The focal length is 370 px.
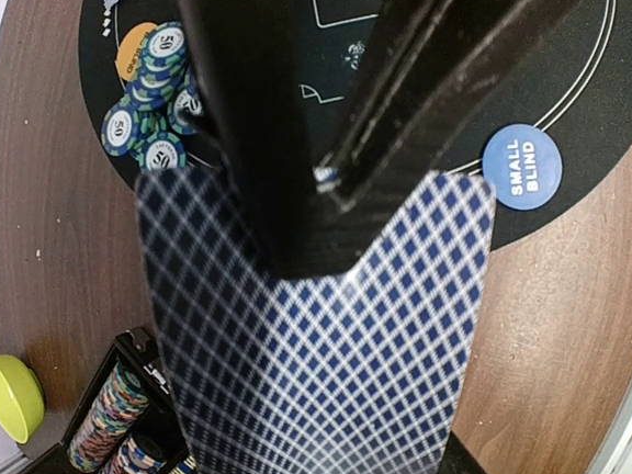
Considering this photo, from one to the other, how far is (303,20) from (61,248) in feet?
0.94

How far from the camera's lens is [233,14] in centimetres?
2.9

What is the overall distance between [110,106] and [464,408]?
1.133ft

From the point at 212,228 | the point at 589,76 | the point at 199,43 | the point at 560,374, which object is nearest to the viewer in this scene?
the point at 199,43

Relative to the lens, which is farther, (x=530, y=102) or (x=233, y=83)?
(x=530, y=102)

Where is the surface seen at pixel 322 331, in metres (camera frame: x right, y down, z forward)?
(0.001, 0.016, 0.061)

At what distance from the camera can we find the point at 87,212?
0.28 meters

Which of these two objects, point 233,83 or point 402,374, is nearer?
point 233,83

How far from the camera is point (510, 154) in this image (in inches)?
7.21

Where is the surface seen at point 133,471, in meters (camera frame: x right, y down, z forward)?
(-0.160, 0.198, 0.247)

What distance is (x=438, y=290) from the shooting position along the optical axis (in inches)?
2.35

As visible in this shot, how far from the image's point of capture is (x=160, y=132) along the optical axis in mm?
237

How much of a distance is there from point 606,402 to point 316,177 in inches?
10.67

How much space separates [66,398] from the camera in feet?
1.07

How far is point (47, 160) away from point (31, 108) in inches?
2.81

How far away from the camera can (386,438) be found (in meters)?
0.07

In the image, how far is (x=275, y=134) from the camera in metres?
0.04

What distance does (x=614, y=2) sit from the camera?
15.0 cm

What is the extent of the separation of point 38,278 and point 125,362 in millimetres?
171

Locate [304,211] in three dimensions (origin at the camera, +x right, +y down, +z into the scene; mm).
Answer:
(-2, -3, 50)

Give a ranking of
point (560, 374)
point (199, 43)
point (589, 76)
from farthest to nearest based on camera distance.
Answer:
point (560, 374)
point (589, 76)
point (199, 43)

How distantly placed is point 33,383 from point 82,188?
249 millimetres
